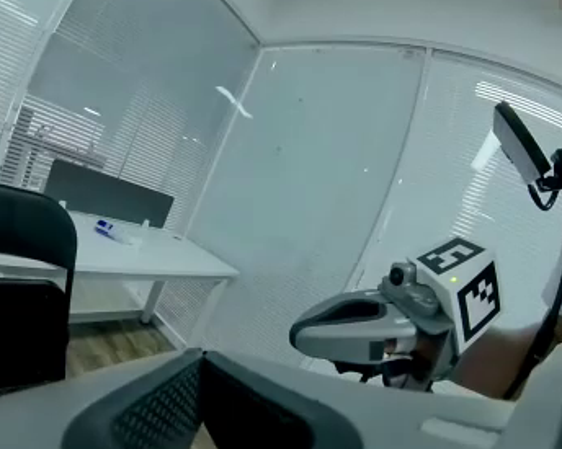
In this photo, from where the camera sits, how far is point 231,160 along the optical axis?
1.672 m

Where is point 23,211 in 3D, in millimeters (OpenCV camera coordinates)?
(-647, -43, 404)

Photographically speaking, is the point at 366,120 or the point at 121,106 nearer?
the point at 121,106

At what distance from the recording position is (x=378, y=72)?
1379 mm

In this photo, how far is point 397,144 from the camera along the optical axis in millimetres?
1286

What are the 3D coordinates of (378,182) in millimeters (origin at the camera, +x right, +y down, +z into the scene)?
(501, -214, 1295)

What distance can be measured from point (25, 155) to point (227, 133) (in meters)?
1.326

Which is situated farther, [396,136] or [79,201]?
[396,136]

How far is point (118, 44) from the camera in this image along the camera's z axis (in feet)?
2.950

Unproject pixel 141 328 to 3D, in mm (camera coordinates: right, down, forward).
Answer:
(-985, 789, 1506)

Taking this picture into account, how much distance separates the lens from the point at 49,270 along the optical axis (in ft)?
1.642

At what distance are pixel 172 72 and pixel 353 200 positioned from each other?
49.41 inches

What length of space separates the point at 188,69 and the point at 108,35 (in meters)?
0.546

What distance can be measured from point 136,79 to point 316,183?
1146 millimetres

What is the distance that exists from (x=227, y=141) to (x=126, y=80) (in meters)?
0.826

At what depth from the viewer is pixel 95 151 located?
3.235 ft

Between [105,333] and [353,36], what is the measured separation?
2.532 meters

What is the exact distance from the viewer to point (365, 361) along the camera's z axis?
192mm

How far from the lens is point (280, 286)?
1382mm

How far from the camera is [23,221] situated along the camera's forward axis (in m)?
0.407
